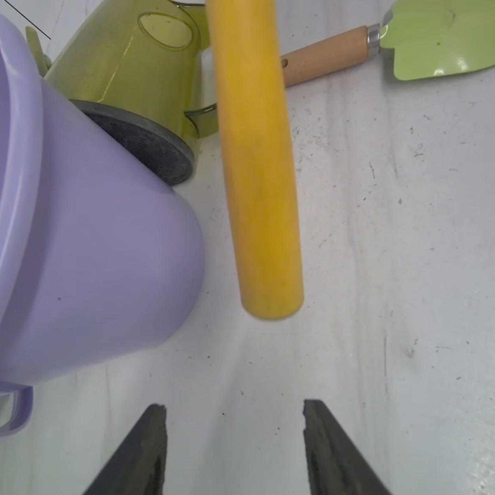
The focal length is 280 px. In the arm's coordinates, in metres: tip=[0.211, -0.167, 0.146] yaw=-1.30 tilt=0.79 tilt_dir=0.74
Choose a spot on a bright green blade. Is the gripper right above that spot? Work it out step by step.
Bright green blade: at (447, 37)
Going straight down, the gripper lands at: (296, 361)
Offset right in the picture: about 0.118 m
Offset up in the picture: about 0.206 m
Picture right, in the arm's axes = (cos(yaw), sin(yaw)) = (cos(-1.30), sin(-1.30)) = (0.267, -0.964)
Picture up, in the arm's axes = (-sin(yaw), cos(yaw)) = (0.964, 0.267)
Move = offset right * picture right + offset up * picture up = 0.118 * (0.267, -0.964) + 0.206 * (0.964, 0.267) = (0.230, -0.059) m
New position = tip + move = (0.211, -0.167) + (0.230, -0.059) = (0.441, -0.226) m
Distance to move = sqrt(0.230^2 + (-0.059)^2) = 0.237 m
Lined up (within 0.02 m)? 0.237 >= 0.02, so no
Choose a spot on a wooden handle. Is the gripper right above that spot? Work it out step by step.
Wooden handle: at (340, 51)
Going straight down, the gripper lands at: (296, 361)
Offset right in the picture: about 0.051 m
Offset up in the picture: about 0.215 m
Picture right, in the arm's axes = (cos(yaw), sin(yaw)) = (cos(-1.30), sin(-1.30)) = (0.267, -0.964)
Picture up, in the arm's axes = (-sin(yaw), cos(yaw)) = (0.964, 0.267)
Move = offset right * picture right + offset up * picture up = 0.051 * (0.267, -0.964) + 0.215 * (0.964, 0.267) = (0.221, 0.008) m
New position = tip + move = (0.211, -0.167) + (0.221, 0.008) = (0.432, -0.159) m
Distance to move = sqrt(0.221^2 + 0.008^2) = 0.221 m
Lined up (within 0.02 m)? 0.221 >= 0.02, so no
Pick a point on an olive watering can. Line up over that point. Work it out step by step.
Olive watering can: at (127, 67)
Going straight down, the gripper lands at: (296, 361)
Offset right in the picture: about -0.093 m
Offset up in the picture: about 0.200 m
Picture right, in the arm's axes = (cos(yaw), sin(yaw)) = (cos(-1.30), sin(-1.30)) = (0.267, -0.964)
Picture up, in the arm's axes = (-sin(yaw), cos(yaw)) = (0.964, 0.267)
Move = offset right * picture right + offset up * picture up = -0.093 * (0.267, -0.964) + 0.200 * (0.964, 0.267) = (0.168, 0.143) m
New position = tip + move = (0.211, -0.167) + (0.168, 0.143) = (0.379, -0.024) m
Distance to move = sqrt(0.168^2 + 0.143^2) = 0.221 m
Already lined up (within 0.02 m)? 0.221 >= 0.02, so no
